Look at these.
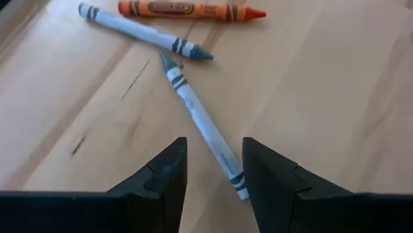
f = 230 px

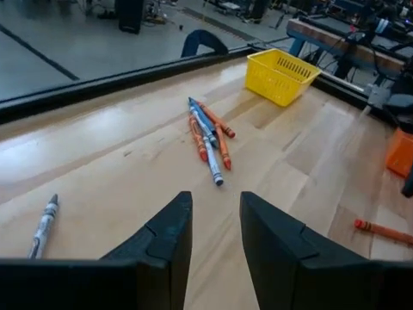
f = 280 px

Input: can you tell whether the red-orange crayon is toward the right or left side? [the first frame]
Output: Left
